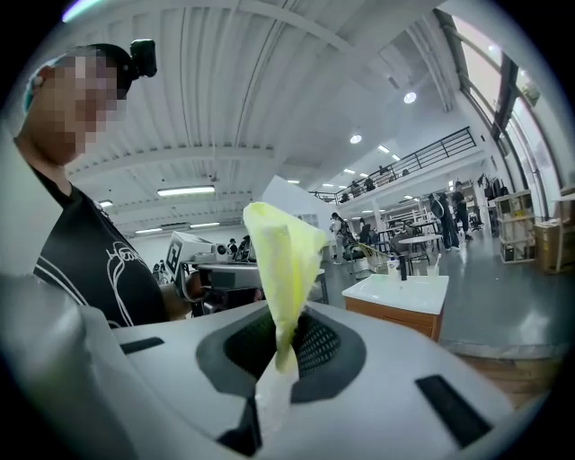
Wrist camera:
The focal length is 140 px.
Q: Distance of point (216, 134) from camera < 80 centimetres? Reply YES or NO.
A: NO
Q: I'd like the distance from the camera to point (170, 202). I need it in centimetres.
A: roughly 285.9 centimetres
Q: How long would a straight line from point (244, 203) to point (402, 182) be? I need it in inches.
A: roughly 252.3 inches
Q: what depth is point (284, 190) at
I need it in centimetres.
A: roughly 455.0 centimetres
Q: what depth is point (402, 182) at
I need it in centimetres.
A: roughly 455.2 centimetres
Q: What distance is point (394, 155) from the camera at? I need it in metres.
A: roughly 4.469 metres
